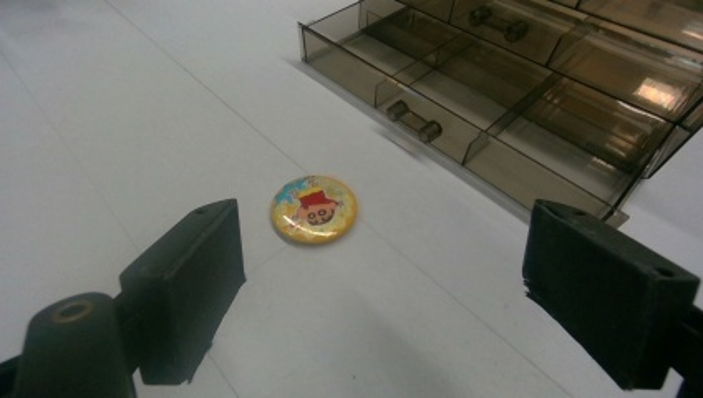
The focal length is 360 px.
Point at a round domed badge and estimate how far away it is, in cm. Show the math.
Pixel: (314, 206)
Edge pixels: (272, 209), (357, 209)
Span in pixels = 357 - 272 = 85 px
Physical span ≈ 4.3 cm
Distance = focal length * physical span / span in pixels = 360 * 4.3 / 85 = 18.2 cm
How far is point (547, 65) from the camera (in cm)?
21.4
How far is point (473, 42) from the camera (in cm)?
23.8
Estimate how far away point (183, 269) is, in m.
0.067
